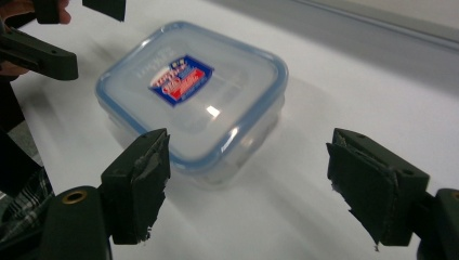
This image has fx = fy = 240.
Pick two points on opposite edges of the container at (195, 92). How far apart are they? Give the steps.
Real size ≈ 12.2 cm
Edges: (141, 42), (260, 143)
Size in the image = √((260 - 141)² + (143 - 42)²) = 156 px
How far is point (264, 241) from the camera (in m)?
0.140
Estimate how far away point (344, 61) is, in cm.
19.7
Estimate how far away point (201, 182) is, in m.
0.169
